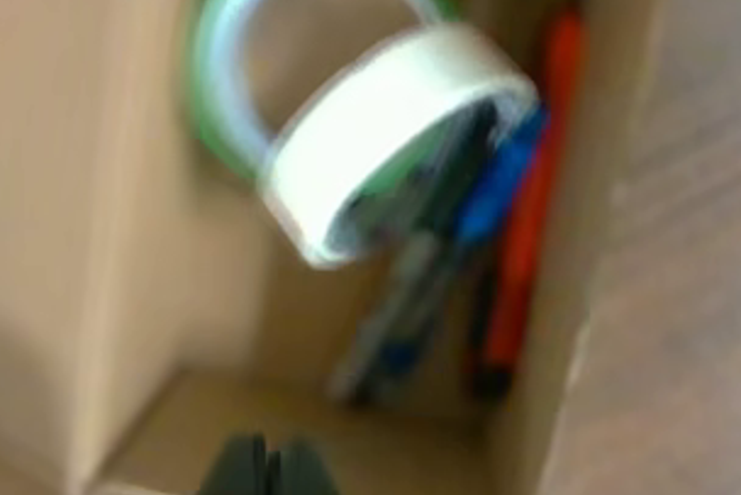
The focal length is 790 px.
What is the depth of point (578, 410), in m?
0.322
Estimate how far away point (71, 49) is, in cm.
23.9
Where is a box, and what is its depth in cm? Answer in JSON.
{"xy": [25, 308], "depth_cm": 25.7}
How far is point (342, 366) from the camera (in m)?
0.333
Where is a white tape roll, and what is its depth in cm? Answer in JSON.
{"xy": [437, 69], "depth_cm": 24.8}
